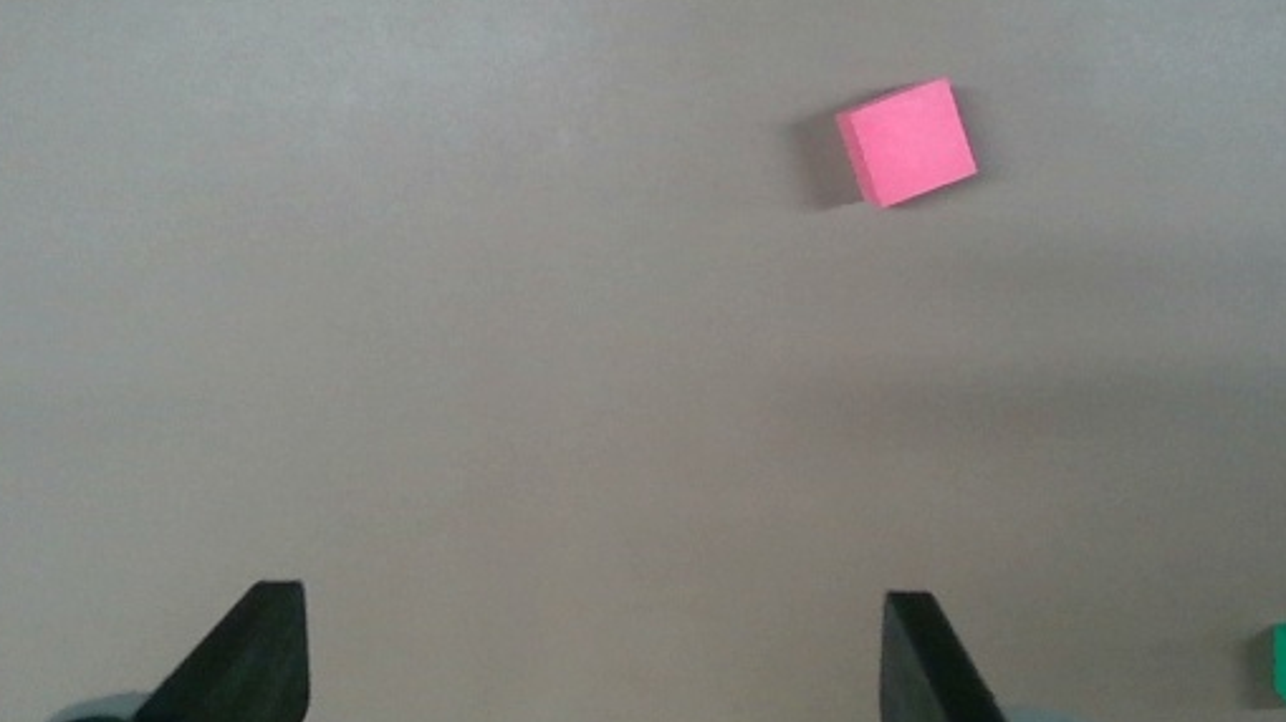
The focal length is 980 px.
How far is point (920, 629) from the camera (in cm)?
13.4
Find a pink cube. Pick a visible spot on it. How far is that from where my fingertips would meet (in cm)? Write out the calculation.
Where the fingertips would meet: at (595, 645), depth ≈ 16.4 cm
Pink cube: at (905, 137), depth ≈ 57.4 cm
Ahead = object depth − fingertip depth = 57.4 − 16.4 = 41.0 cm
Right of the fingertips ≈ 15.6 cm
Down from the fingertips ≈ -14.3 cm
Distance = √(ahead² + right² + down²) = √(41.0² + 15.6² + (-14.3)²) = 46.1 cm
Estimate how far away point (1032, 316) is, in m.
0.64
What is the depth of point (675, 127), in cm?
63.4
